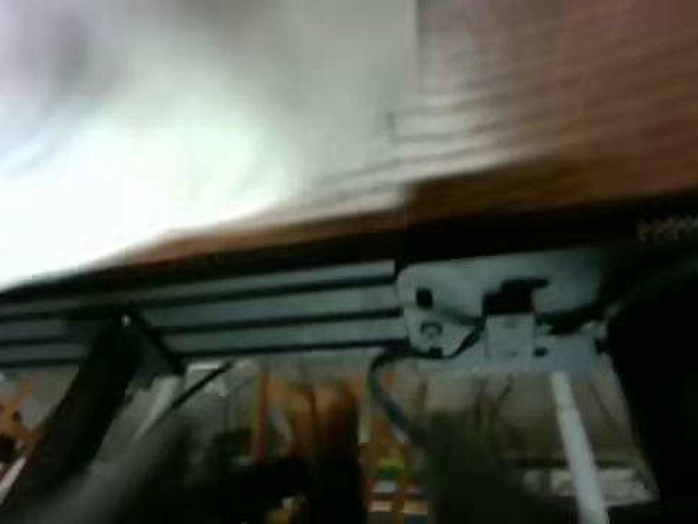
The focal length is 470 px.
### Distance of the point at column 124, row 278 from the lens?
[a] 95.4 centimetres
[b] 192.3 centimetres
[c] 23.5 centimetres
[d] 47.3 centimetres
[c] 23.5 centimetres

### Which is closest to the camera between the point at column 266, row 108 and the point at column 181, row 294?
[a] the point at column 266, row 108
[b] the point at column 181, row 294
[a] the point at column 266, row 108

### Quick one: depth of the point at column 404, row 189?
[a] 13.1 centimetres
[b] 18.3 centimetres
[b] 18.3 centimetres

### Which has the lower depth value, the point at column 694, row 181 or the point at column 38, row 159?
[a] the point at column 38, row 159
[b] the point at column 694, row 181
[b] the point at column 694, row 181

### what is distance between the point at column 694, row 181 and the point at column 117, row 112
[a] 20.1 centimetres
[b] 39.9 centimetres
[a] 20.1 centimetres

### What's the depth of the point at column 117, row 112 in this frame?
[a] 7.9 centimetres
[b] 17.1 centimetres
[b] 17.1 centimetres

